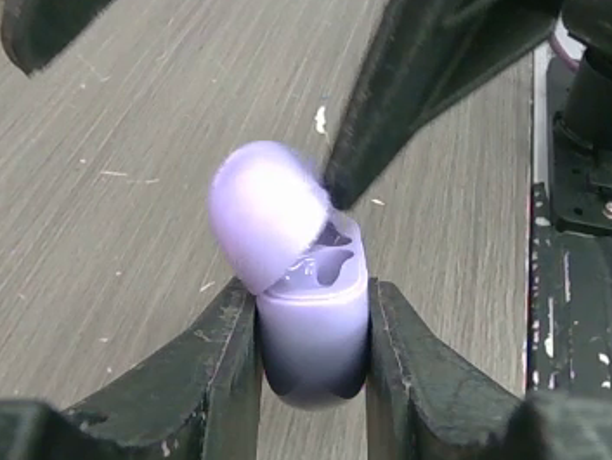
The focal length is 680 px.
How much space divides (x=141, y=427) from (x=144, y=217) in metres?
0.352

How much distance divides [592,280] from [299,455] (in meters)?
0.201

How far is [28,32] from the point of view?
0.144 meters

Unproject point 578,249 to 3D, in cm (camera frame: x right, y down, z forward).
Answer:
(16.4, 1.1, 40.6)

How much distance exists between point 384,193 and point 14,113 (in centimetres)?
26.4

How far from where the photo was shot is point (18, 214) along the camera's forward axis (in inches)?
16.07

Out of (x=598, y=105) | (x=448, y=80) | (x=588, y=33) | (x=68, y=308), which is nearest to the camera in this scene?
(x=448, y=80)

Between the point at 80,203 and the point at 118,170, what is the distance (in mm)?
36

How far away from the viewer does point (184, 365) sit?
94 millimetres

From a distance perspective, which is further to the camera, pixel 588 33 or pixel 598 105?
pixel 598 105

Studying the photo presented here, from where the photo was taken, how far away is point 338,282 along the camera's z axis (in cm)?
11.7

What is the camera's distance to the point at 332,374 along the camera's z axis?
0.389 feet

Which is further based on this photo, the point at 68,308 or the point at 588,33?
the point at 588,33

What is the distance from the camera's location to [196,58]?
539 mm

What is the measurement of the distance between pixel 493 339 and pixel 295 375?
0.859 feet

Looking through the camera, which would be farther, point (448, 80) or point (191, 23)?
point (191, 23)

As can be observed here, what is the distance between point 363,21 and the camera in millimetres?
594

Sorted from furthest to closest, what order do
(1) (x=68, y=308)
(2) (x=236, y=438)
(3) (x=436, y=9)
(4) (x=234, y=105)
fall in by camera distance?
(4) (x=234, y=105)
(1) (x=68, y=308)
(3) (x=436, y=9)
(2) (x=236, y=438)

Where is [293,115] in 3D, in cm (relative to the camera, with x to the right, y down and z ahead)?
(-0.9, -8.3, 49.1)

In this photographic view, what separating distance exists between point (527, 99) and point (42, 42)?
44.0cm

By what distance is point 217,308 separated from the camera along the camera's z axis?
12.2 centimetres

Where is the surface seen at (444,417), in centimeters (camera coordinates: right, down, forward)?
(1.5, 2.0, 7.4)

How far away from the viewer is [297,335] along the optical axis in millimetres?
115
